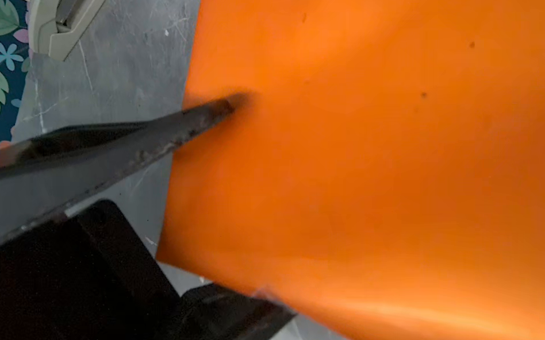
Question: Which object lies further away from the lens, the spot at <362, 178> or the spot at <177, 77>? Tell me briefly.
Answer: The spot at <177, 77> is farther.

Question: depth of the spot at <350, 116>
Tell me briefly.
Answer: The camera is 3.4 inches from the spot at <350, 116>.

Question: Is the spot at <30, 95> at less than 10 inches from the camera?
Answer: no

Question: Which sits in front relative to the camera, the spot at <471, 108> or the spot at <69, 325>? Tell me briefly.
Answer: The spot at <471, 108> is closer.

